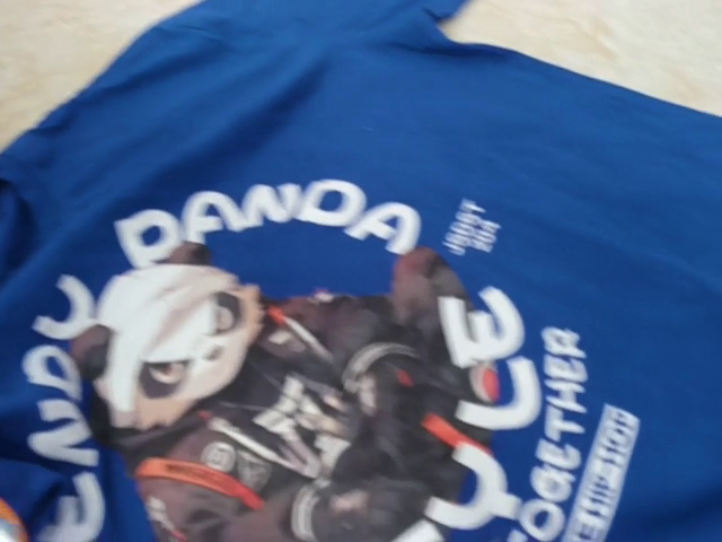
Prompt: What's the depth to the spot at x=487, y=213 (cm)? Number only.
Response: 26.3

Prompt: What's the depth to the spot at x=612, y=29 (cm)? Number only.
Response: 33.3

Prompt: What's the depth to the spot at x=61, y=58 (cm)? Number only.
Response: 39.9

Prompt: What's the depth to the spot at x=487, y=509 (cm)? Number only.
Response: 19.2

Prompt: What's the depth to the spot at x=124, y=384 (cm)? Number only.
Response: 23.7

Prompt: What's the depth to the spot at x=156, y=456 (cm)? Number only.
Response: 21.8

